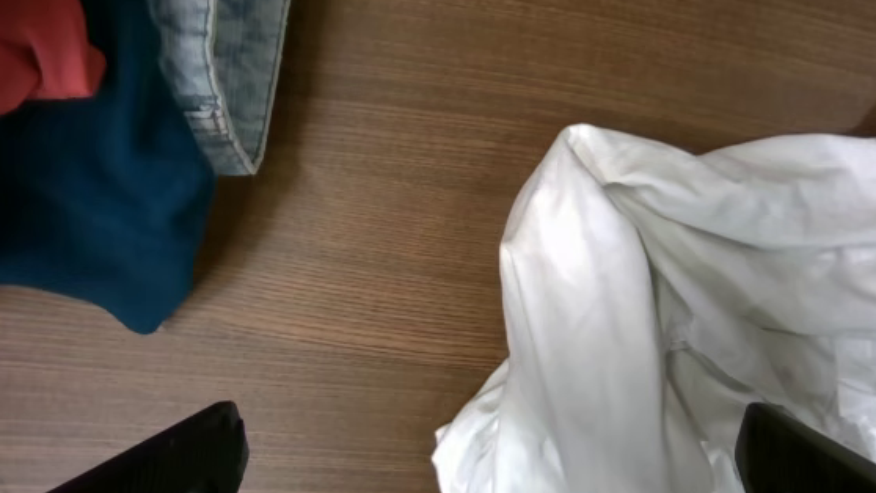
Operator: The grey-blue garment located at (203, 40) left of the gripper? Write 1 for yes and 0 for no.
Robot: 1
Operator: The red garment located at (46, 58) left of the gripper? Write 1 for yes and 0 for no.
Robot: 1
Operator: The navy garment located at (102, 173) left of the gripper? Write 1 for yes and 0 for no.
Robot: 1
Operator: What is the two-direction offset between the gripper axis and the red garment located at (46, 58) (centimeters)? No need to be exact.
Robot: left: 15cm / up: 5cm
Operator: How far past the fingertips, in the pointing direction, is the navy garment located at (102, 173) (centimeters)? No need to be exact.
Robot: around 12cm
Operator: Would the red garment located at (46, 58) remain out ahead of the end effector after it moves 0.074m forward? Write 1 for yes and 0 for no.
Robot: 1
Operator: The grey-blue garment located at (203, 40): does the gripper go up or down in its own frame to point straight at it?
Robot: up
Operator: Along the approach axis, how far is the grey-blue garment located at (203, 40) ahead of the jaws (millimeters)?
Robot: around 147mm
